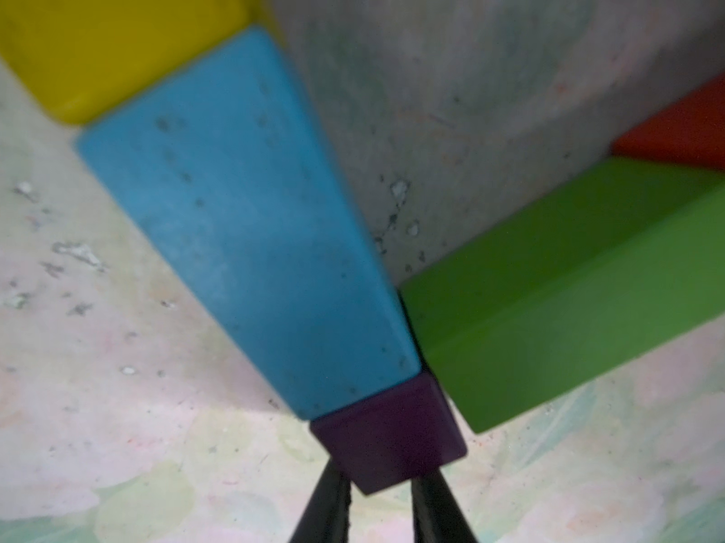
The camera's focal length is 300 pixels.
Is the purple cube at (388, 433) nearer the camera than point (706, 427), or is it the reverse?
=> The purple cube at (388, 433)
I'm checking: point (700, 472) further than 0.3 meters from the camera? Answer yes or no.
=> No
Tell me how far into the scene point (638, 484) sits, measured from the camera.
=> 0.15 meters
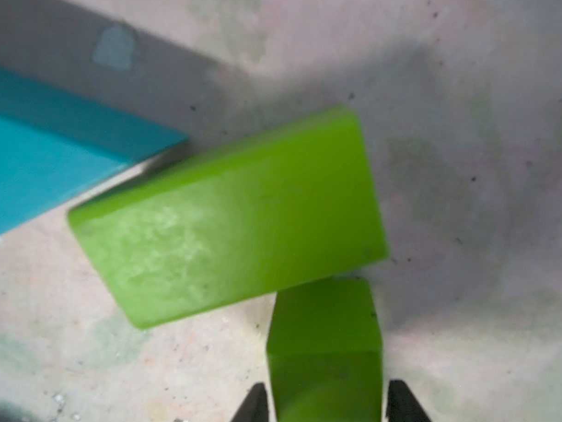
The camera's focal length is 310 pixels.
Is point (154, 375) nearer the camera than the big green block at (228, 218), or is it the reverse?
=> The big green block at (228, 218)
I'm checking: point (63, 227) further than 0.053 meters from the camera? Answer yes or no.
=> Yes
Tell me how far into the scene point (156, 307) sits, measured from the camera.
=> 0.07 meters
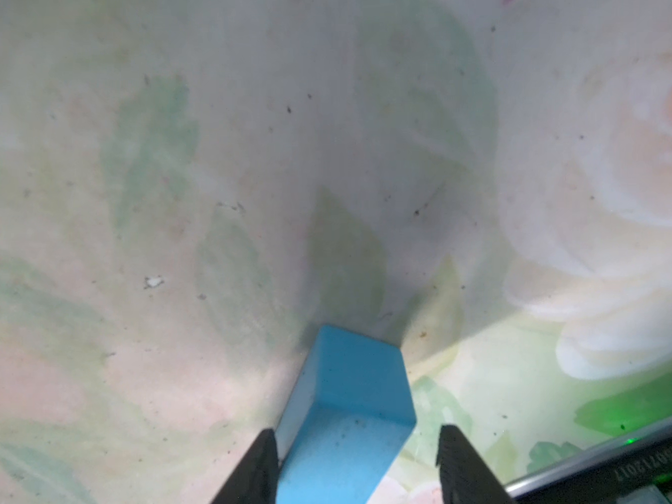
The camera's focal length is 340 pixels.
Is point (196, 307) nearer the camera than point (272, 137), or is it the reverse?
=> Point (272, 137)
I'm checking: the tilted light-blue block at (345, 431) further than 0.06 meters from the camera? Answer yes or no.
=> Yes
Tell me how far into the scene point (604, 383) sits, measured from the camera.
=> 0.12 meters
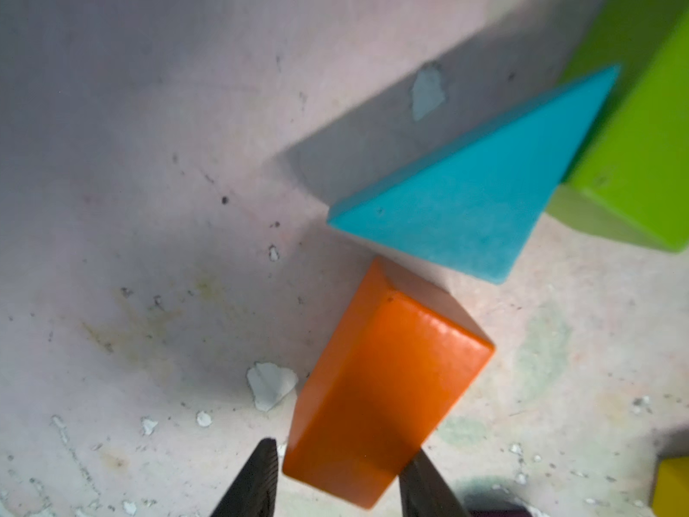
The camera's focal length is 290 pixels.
Is point (125, 284) nearer the camera than the orange brick at (383, 385), or is it the reverse?
=> The orange brick at (383, 385)
I'm checking: point (425, 114) further than 0.1 meters from the camera? Answer yes or no.
=> No
Tell me how far into the scene point (576, 410) sits, measured from the camera.
=> 0.10 meters
